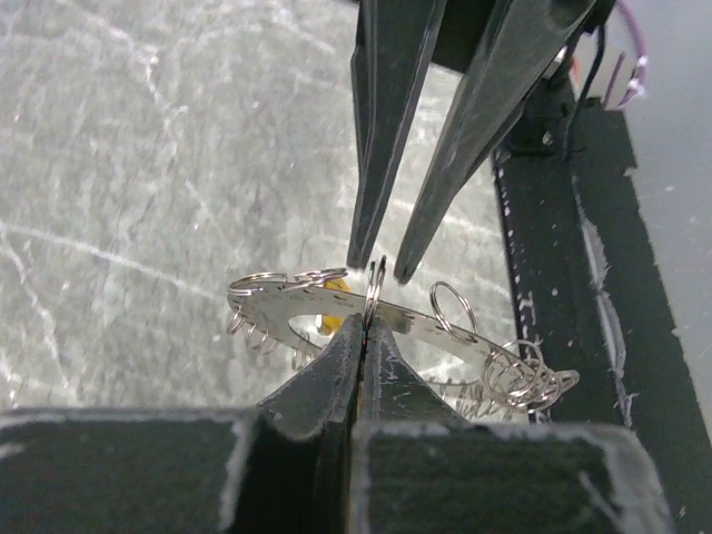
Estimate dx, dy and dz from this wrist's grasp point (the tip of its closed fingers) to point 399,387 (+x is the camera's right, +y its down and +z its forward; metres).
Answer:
(0.004, 0.004, -0.060)

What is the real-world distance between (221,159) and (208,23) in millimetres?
176

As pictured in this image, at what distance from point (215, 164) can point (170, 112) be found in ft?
0.251

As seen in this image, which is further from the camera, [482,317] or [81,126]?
[81,126]

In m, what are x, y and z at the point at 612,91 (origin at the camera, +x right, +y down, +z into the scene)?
(0.243, -0.166, 0.437)

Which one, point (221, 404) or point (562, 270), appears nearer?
point (221, 404)

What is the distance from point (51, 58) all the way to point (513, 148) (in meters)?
0.459

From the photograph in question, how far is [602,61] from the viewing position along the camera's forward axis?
45.2cm

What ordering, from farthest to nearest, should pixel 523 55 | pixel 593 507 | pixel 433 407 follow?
pixel 523 55 → pixel 433 407 → pixel 593 507

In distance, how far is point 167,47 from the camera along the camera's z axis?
0.494 meters

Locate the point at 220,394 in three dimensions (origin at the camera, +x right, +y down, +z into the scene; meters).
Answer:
(-0.095, 0.090, 0.347)

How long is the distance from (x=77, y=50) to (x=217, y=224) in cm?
26.3

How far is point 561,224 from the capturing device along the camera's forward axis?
15.12 inches

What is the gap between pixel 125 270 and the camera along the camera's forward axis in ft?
1.286

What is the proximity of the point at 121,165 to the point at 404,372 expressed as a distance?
41.6 centimetres

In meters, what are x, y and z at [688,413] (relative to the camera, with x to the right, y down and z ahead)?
(0.232, 0.102, 0.316)

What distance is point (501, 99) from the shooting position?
0.374 feet

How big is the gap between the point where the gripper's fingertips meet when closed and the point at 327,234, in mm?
252

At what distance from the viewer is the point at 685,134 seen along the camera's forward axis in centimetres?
41.4

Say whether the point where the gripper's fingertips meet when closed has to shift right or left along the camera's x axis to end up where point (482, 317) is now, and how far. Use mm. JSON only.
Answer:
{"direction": "right", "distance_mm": 92}

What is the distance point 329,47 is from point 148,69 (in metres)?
0.179

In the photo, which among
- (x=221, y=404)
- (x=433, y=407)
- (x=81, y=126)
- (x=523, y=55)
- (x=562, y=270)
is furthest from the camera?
(x=81, y=126)

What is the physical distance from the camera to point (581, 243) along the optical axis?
376 millimetres

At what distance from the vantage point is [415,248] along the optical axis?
5.30 inches

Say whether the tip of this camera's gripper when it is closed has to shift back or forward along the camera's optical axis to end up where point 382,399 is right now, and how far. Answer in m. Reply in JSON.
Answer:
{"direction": "back", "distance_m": 0.067}

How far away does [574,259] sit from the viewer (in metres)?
0.371

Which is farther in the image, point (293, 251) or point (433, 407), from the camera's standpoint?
point (293, 251)
